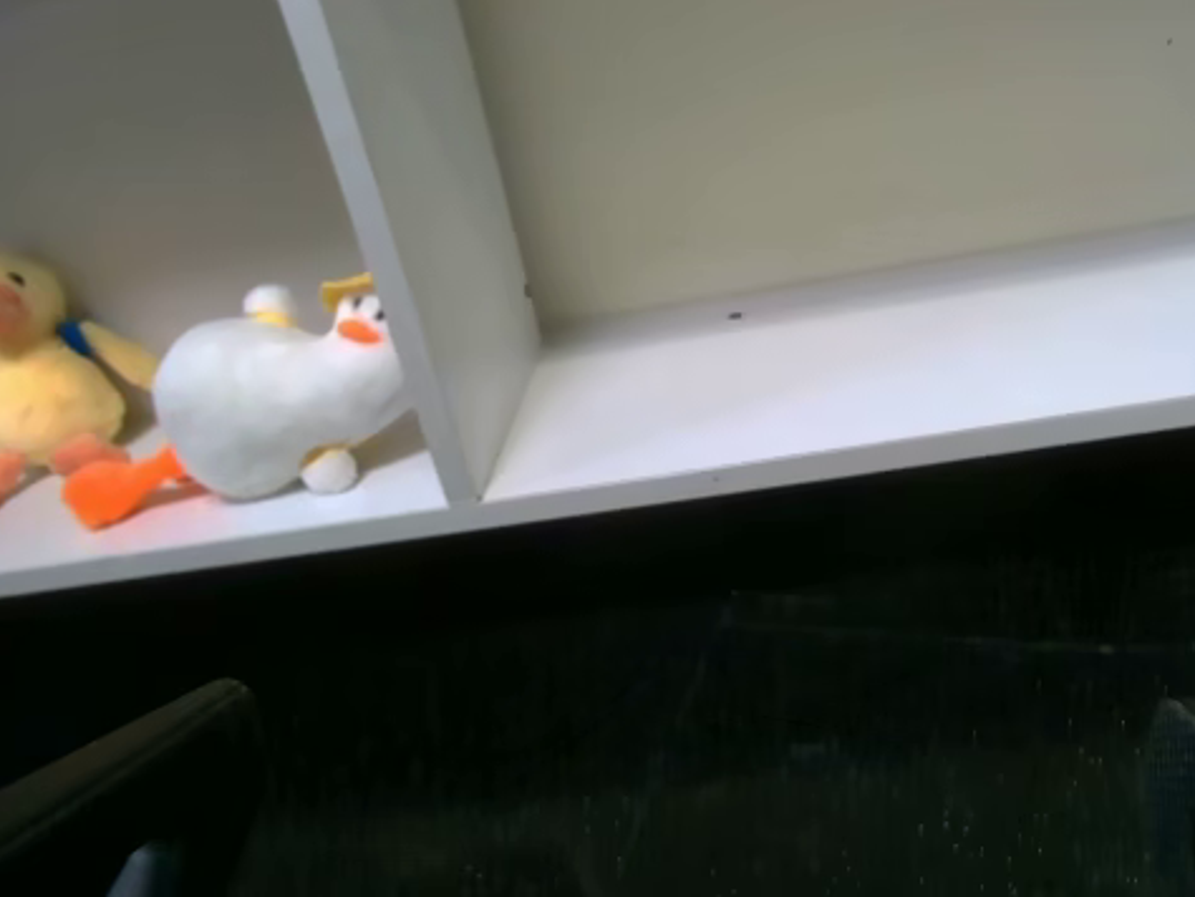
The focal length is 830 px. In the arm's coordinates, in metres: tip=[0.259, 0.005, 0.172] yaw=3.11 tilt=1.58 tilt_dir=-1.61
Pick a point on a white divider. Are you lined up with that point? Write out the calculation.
White divider: pixel (376, 39)
Where the gripper would land, going straight down: below the image
Gap right in the image ~ -0.084 m
Gap up in the image ~ 0.241 m
Image right, in the arm's axes = (cos(yaw), sin(yaw)) = (cos(3.11), sin(3.11)) = (-1.000, 0.032)
Image up, in the arm's axes = (-sin(yaw), cos(yaw)) = (-0.032, -1.000)
Move = gap right * image right + gap up * image up = -0.084 * (-1.000, 0.032) + 0.241 * (-0.032, -1.000) = (0.076, -0.244) m
Goal = tip + move = (0.259, 0.005) + (0.076, -0.244) = (0.335, -0.239) m
Length of the move = sqrt(0.076**2 + (-0.244)**2) = 0.256 m
Lined up (within 0.02 m)? 0.256 >= 0.02, so no
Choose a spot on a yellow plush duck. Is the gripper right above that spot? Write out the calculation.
Yellow plush duck: pixel (46, 401)
Where the gripper would land, going straight down: below the image
Gap right in the image ~ -0.327 m
Gap up in the image ~ 0.302 m
Image right, in the arm's axes = (cos(yaw), sin(yaw)) = (cos(3.11), sin(3.11)) = (-1.000, 0.032)
Image up, in the arm's axes = (-sin(yaw), cos(yaw)) = (-0.032, -1.000)
Move = gap right * image right + gap up * image up = -0.327 * (-1.000, 0.032) + 0.302 * (-0.032, -1.000) = (0.317, -0.312) m
Goal = tip + move = (0.259, 0.005) + (0.317, -0.312) = (0.576, -0.307) m
Length of the move = sqrt(0.317**2 + (-0.312)**2) = 0.445 m
Lined up (within 0.02 m)? 0.445 >= 0.02, so no
